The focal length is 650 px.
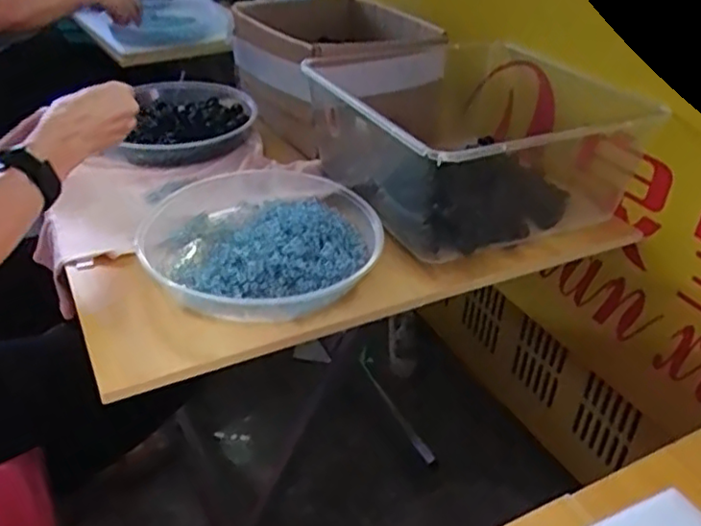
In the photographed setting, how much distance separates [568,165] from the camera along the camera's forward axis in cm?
86.5

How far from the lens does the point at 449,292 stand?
2.303 feet

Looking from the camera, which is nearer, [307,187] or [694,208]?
[694,208]

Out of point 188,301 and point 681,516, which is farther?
point 188,301

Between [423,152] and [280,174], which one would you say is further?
[280,174]

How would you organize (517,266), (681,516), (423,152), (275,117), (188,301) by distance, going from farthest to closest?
1. (275,117)
2. (517,266)
3. (188,301)
4. (423,152)
5. (681,516)

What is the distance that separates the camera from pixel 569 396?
1136mm

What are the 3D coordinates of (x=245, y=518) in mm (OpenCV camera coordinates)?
(-167, 407, 1031)

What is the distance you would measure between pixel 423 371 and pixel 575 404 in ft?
1.274

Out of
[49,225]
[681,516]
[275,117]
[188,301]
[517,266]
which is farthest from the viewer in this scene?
[275,117]

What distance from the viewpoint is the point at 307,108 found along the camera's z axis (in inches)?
37.39

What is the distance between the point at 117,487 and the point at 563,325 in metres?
0.882

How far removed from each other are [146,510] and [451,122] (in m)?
0.899

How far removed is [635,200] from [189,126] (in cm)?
73.1

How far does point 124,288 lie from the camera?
2.337 feet

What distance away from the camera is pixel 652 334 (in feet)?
2.706

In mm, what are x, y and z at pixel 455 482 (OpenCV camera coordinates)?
(191, 399, 1179)

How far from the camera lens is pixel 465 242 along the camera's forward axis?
736 millimetres

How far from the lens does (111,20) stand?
7.623ft

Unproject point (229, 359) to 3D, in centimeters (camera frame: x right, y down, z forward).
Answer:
(-11.1, 8.9, 60.0)

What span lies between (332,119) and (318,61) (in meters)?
0.122

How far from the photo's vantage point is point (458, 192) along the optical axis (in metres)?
0.744

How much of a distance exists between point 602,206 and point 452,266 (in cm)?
24.0
